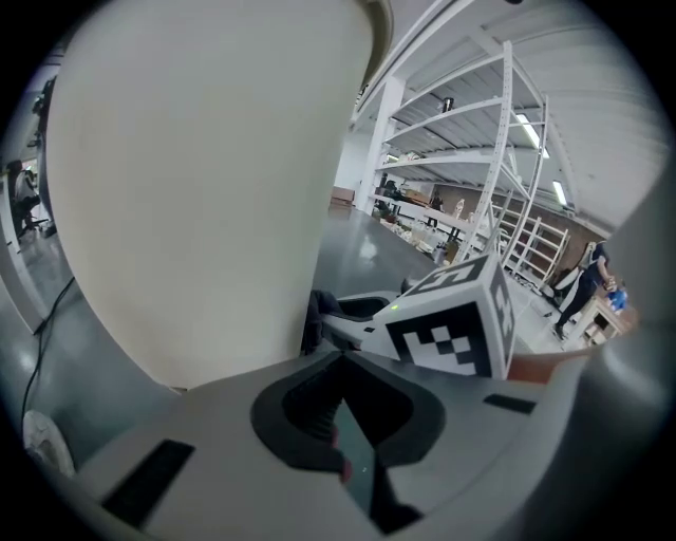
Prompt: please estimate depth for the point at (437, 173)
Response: 131 cm.

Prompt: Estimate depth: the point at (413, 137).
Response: 145 cm.

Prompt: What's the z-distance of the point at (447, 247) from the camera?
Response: 123 cm.

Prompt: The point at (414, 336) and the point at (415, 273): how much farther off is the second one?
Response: 65 cm.

